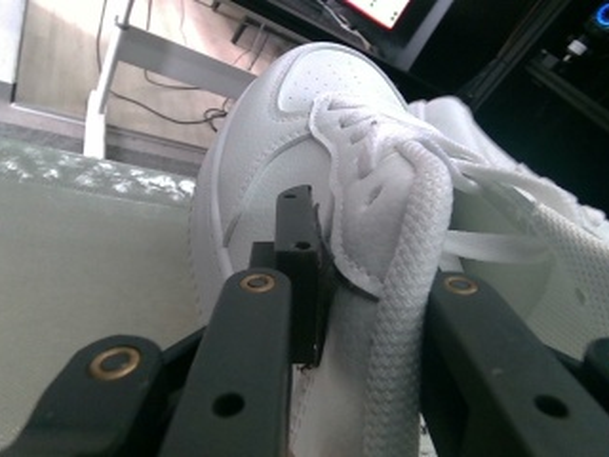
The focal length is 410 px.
Give me the range from the camera to the spot at 48,366.
A. 26.7 cm B. 16.5 cm C. 10.2 cm D. 43.2 cm
Answer: B
Distance of the spot at 394,282 relative to the spot at 132,119?
A. 110.8 cm B. 188.6 cm
Answer: B
Is the spot at 259,233 nearer the camera than the spot at 181,155 is?
A. Yes B. No
Answer: A
Going by depth from the camera, is the spot at 132,119 the nearer one relative to the spot at 510,119?
A. No B. Yes
Answer: A
Please determine how far apart the spot at 328,237 and the spot at 181,155 are.
A. 86.3 cm B. 175.6 cm
Answer: B
Give me the range from the camera to the spot at 394,282.
A. 28.9 cm B. 7.8 cm C. 18.7 cm D. 12.1 cm
Answer: B
How far does the spot at 510,119 sit from the spot at 259,233?
A. 240.5 cm B. 132.6 cm
Answer: B
